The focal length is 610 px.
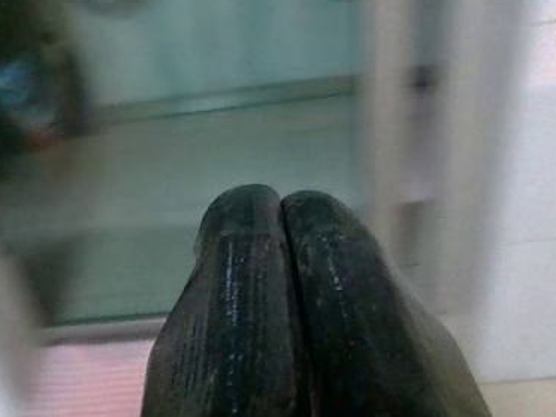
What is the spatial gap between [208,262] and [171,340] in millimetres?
10

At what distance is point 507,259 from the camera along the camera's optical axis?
659 millimetres

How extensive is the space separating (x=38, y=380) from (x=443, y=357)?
0.916 meters

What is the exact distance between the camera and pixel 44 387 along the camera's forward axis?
859mm

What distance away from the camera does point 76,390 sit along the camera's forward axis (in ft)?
2.775

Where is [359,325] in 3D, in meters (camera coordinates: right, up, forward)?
(0.008, -0.012, 0.063)

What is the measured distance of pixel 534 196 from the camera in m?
0.602

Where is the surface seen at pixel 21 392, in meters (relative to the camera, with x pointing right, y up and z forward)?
(-0.366, -0.262, 0.857)

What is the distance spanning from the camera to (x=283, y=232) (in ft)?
0.258

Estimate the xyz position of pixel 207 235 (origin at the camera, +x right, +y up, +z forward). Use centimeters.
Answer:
(-1.0, -0.4, 8.2)

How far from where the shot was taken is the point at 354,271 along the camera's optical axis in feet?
0.227

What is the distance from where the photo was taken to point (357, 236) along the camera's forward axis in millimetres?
76

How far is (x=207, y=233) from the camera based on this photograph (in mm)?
84

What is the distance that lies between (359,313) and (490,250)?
2.169 ft

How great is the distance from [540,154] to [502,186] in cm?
5.0

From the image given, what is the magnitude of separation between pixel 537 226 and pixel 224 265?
618 millimetres

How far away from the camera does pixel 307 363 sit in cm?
6.3
